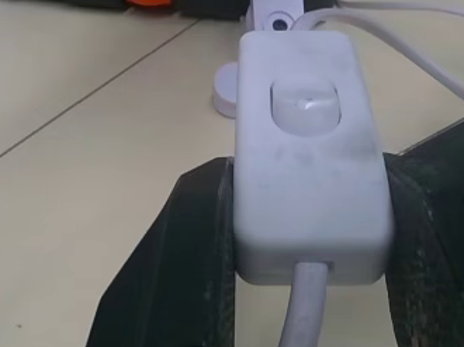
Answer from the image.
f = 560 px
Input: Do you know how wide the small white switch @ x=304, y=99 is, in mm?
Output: 11 millimeters
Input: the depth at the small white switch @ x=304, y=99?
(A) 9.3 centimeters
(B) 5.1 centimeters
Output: A
